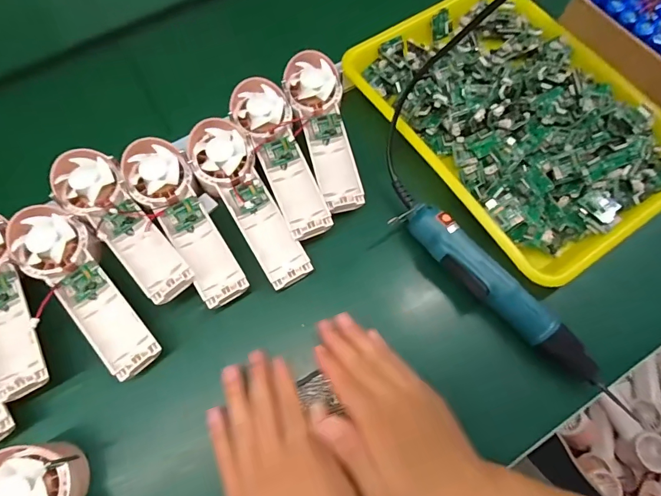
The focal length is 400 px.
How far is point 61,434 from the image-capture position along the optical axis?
0.337 metres

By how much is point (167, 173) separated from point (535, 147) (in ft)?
1.188

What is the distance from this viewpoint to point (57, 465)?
295 mm

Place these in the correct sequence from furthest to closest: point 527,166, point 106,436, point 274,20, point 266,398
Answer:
point 274,20 > point 527,166 > point 106,436 > point 266,398

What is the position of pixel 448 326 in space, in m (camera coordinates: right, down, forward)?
(0.115, 0.076, 0.395)

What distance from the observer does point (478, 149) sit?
0.421 meters

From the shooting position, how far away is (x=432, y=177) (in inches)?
16.08

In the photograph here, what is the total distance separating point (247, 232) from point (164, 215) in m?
0.080

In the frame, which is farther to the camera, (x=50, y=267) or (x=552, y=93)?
(x=552, y=93)

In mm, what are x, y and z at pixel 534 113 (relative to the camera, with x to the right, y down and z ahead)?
(209, -139, 418)

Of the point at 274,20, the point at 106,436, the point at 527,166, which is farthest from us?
the point at 274,20

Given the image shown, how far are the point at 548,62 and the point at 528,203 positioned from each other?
182 mm

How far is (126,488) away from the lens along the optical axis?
346 mm

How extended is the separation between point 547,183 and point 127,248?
402 millimetres

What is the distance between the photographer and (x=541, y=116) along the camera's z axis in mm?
412

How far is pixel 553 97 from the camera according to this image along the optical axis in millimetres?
437

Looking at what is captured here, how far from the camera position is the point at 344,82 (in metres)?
0.445

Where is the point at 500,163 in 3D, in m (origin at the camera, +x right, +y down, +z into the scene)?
(0.171, -0.086, 0.410)

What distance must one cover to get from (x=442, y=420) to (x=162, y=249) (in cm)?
27.5

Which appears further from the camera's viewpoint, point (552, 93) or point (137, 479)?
point (552, 93)

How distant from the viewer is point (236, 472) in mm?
303

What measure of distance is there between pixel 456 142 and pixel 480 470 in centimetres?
30.5

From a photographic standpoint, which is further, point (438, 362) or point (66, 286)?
point (438, 362)
